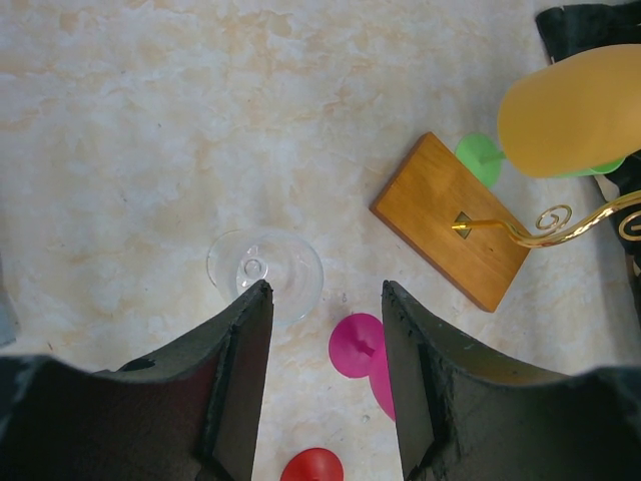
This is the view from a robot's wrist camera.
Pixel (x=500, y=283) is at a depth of 0.496 m.
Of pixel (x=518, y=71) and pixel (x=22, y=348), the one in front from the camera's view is pixel (x=22, y=348).
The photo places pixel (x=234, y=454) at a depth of 0.092 m.
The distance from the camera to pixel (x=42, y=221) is 0.348 m.
